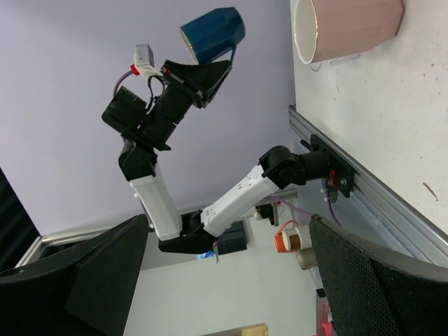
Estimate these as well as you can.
In the camera image, which way does the gripper travel when it goes straight from the blue mug over to the pale pink cup: left or right?
(A) left (B) right
(B) right

Of the pale pink cup and the blue mug, how many sit further right in the photo than the blue mug: none or one?
(A) one (B) none
(A) one

Does reaching the blue mug with the camera take a longer move than reaching the pale pink cup?
(A) yes (B) no
(A) yes

